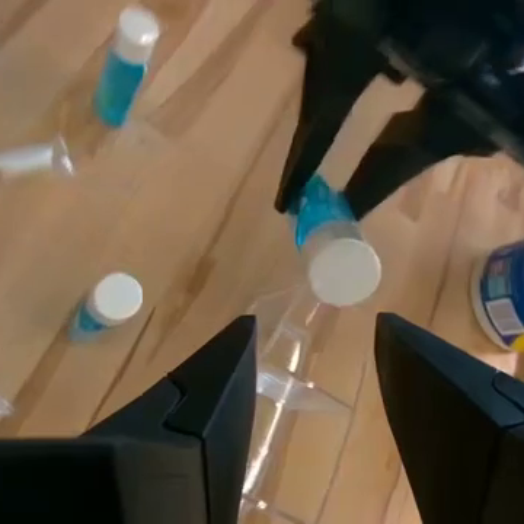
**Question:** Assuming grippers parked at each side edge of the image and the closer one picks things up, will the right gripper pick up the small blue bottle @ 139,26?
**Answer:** No

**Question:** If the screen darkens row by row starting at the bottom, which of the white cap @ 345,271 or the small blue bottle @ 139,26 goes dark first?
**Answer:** The white cap

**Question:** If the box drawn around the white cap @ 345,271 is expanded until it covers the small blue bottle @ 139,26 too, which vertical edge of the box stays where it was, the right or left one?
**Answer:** Right

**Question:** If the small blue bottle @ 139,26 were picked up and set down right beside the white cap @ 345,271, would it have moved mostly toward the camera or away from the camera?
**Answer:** Toward the camera

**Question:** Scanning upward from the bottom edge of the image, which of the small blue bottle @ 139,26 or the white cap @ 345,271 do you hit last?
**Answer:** The small blue bottle

